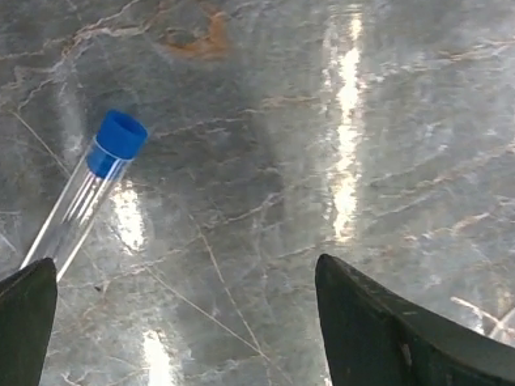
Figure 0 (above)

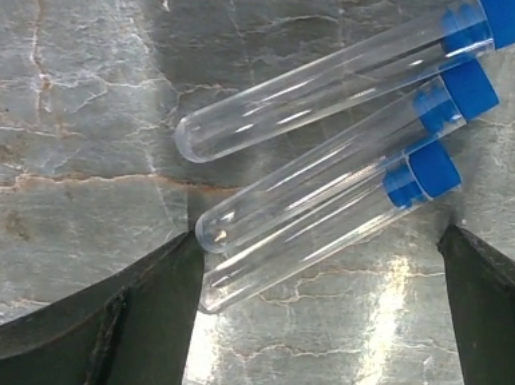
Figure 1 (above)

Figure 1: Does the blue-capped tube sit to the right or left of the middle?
Right.
